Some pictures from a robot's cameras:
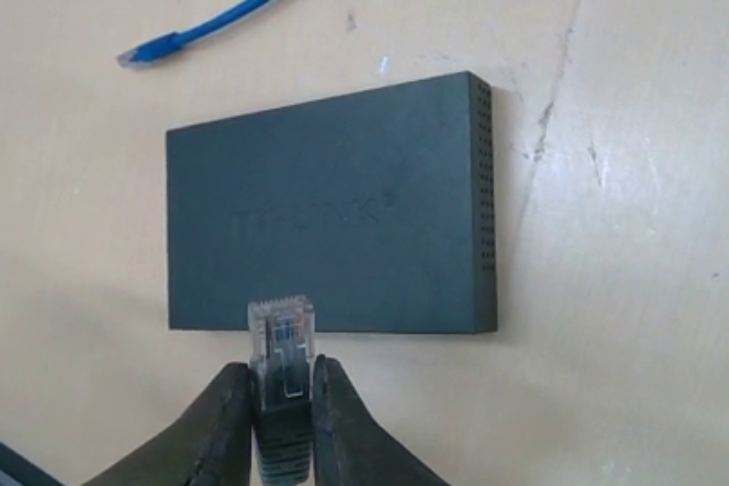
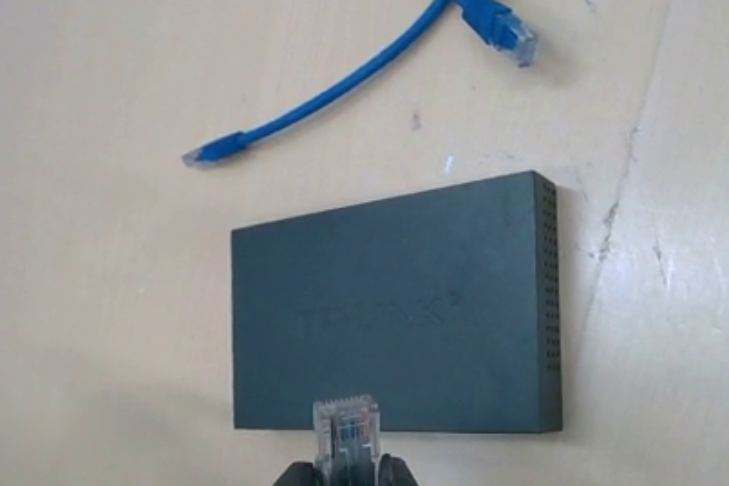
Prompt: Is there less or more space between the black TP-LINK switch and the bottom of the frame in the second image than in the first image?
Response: less

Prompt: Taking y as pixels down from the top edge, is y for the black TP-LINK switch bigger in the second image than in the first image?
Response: yes

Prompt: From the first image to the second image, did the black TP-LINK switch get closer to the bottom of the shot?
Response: yes

